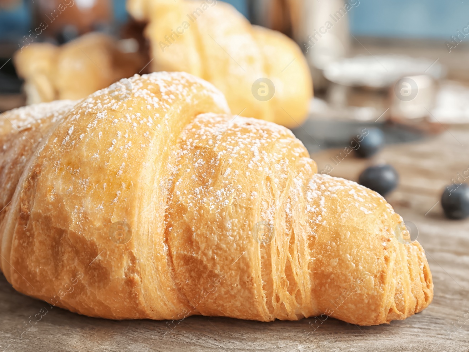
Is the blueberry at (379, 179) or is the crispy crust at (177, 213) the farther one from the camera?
blueberry
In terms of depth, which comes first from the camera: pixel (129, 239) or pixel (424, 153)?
pixel (129, 239)
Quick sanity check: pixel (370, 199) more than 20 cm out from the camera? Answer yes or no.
Yes.
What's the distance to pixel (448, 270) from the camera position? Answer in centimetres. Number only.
28.0
